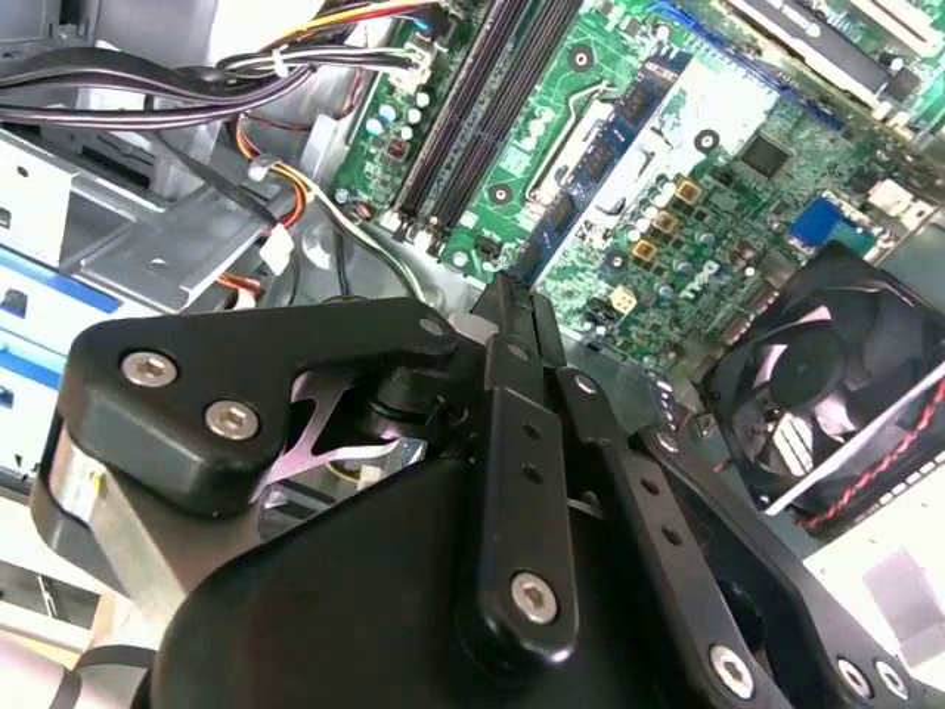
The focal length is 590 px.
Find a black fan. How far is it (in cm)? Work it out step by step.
Position in the image: (845, 340)
Edges: (730, 446), (901, 287)
Apparent size = √((901 - 730)² + (446 - 287)²) = 233 px
Physical size ≈ 9.3 cm
Distance from the camera = focal length · physical size / apparent size = 590 · 9.3 / 233 = 23.5 cm
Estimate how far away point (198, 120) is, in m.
0.234
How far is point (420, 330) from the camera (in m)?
0.115
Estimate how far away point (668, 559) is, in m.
0.079
